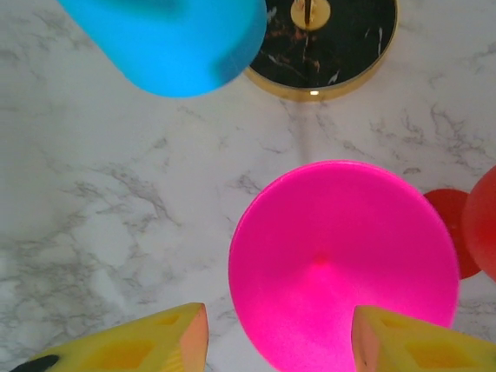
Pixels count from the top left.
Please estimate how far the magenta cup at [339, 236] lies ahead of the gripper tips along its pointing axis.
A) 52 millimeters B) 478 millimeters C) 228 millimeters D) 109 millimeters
A
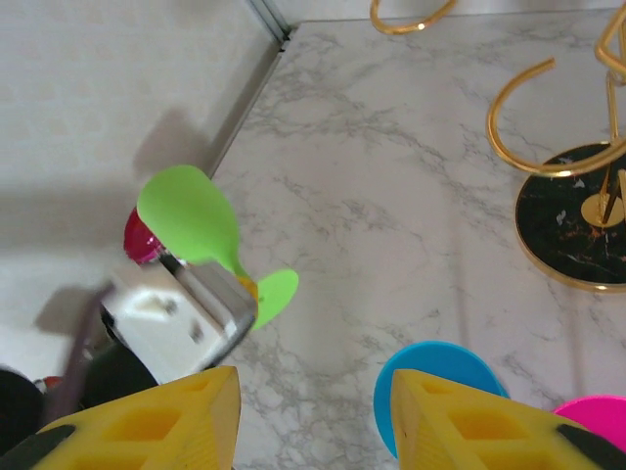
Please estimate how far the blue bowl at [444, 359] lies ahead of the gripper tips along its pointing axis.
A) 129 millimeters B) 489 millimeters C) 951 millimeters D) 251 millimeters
A
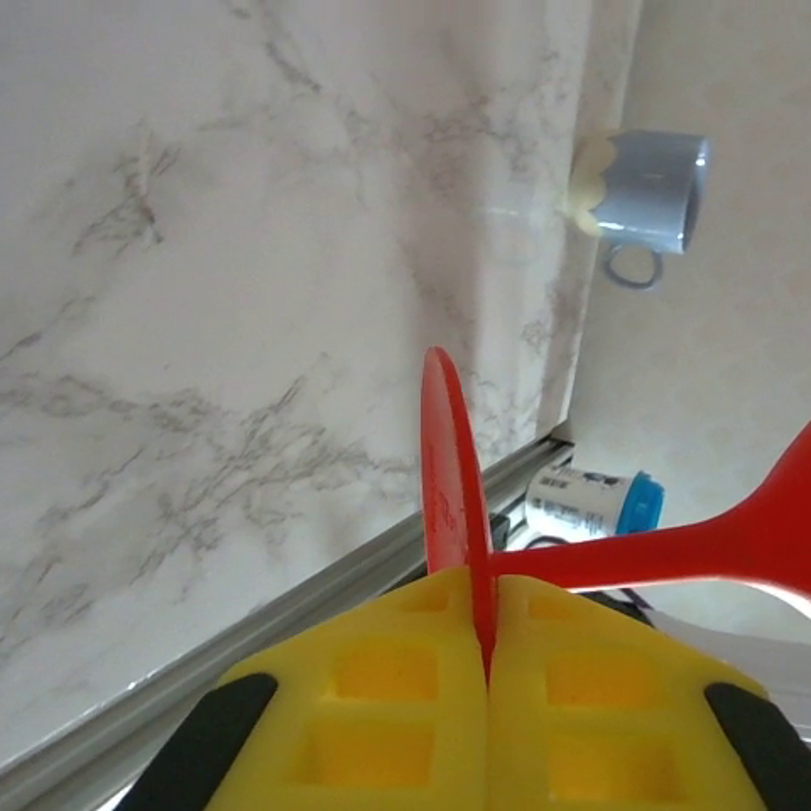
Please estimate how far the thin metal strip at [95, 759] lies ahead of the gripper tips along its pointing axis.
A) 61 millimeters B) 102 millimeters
A
